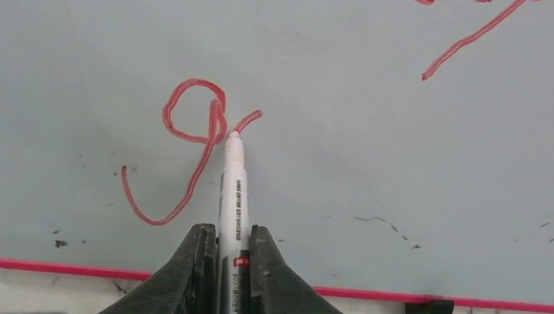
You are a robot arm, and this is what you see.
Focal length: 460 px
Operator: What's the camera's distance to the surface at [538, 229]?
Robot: About 23.9 centimeters.
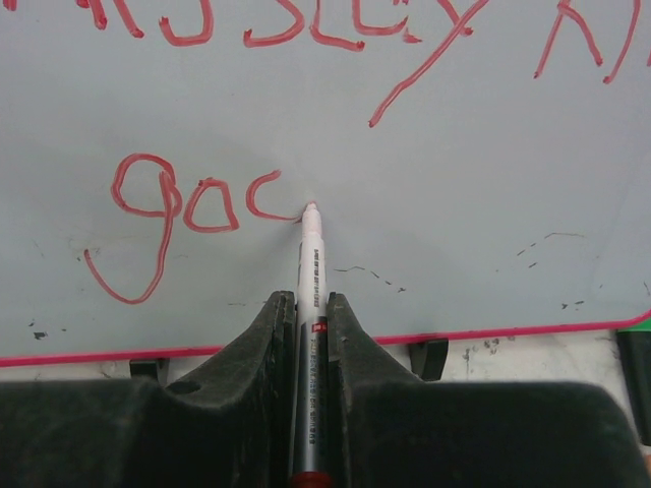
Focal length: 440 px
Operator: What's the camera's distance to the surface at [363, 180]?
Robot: About 19.4 centimeters.
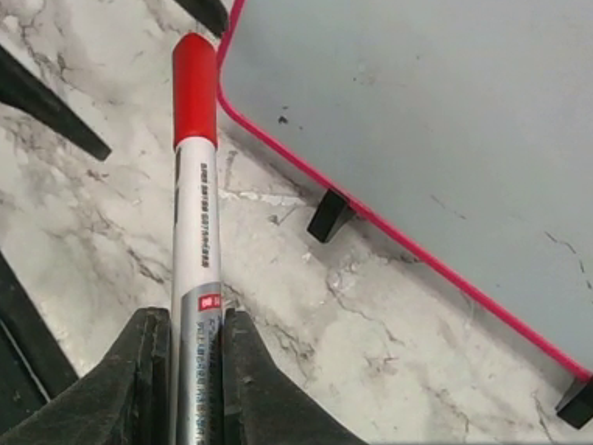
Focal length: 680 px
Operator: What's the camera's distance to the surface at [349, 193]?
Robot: About 37.4 centimeters.
